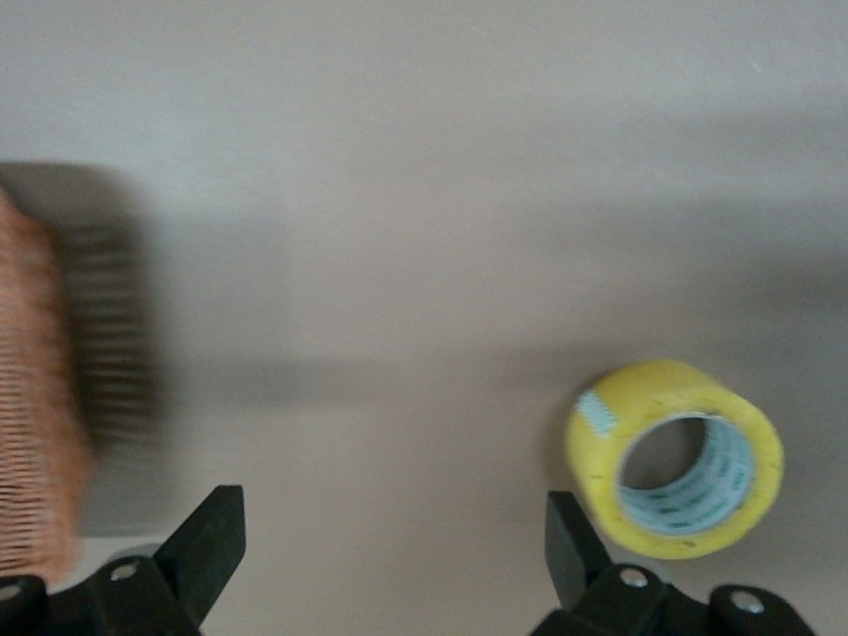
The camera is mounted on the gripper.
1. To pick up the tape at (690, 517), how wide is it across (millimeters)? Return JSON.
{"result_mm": 107}
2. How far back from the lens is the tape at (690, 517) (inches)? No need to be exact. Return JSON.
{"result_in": 12}
